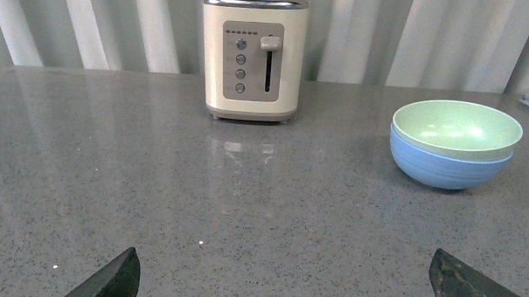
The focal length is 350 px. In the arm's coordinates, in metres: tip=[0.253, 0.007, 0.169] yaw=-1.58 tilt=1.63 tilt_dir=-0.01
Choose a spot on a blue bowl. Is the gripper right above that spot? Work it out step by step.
Blue bowl: pixel (435, 169)
Going straight down, the gripper lands: below the image
Offset right in the image ≈ 0.200 m
Offset up in the image ≈ 0.271 m
Image right, in the arm's axes = (cos(yaw), sin(yaw)) = (cos(-1.58), sin(-1.58)) = (-0.009, -1.000)
Image up, in the arm's axes = (-sin(yaw), cos(yaw)) = (1.000, -0.009)
Move = offset right × image right + offset up × image up = 0.200 × (-0.009, -1.000) + 0.271 × (1.000, -0.009) = (0.269, -0.202) m
Goal = tip + move = (0.253, 0.007) + (0.269, -0.202) = (0.522, -0.195) m
Length of the move = √(0.269² + (-0.202)²) = 0.336 m
Lined up (within 0.02 m)? 0.336 ≥ 0.02, so no
